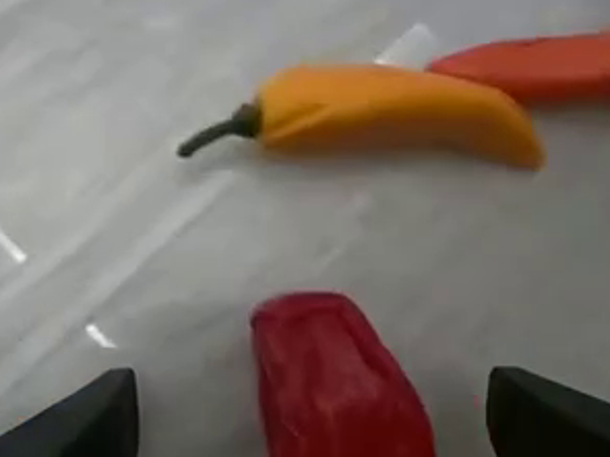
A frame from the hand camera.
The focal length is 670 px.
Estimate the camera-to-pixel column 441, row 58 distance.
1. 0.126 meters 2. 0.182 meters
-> 1.
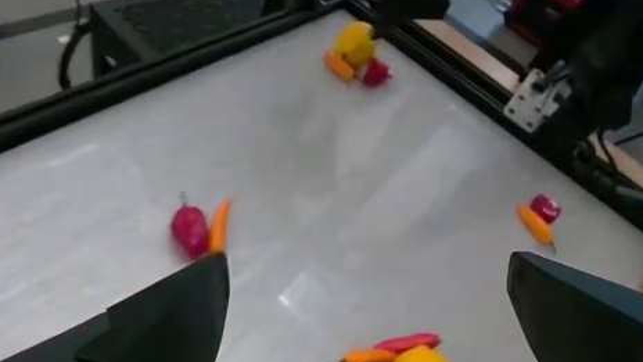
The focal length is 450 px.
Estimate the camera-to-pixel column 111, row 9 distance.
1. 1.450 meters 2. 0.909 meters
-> 2.
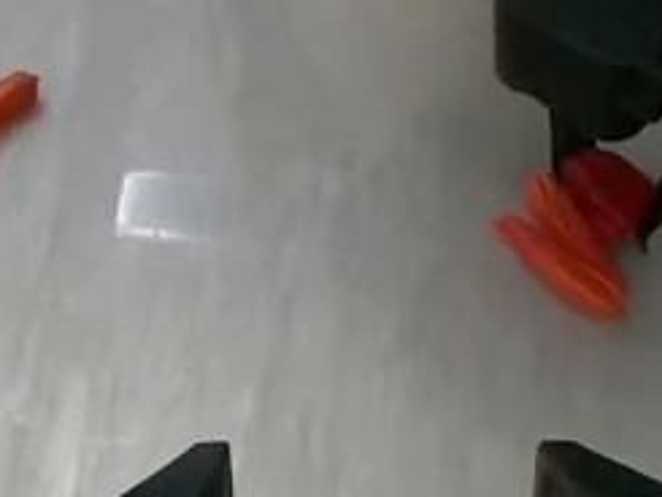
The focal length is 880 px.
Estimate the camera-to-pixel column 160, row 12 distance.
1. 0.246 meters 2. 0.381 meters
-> 2.
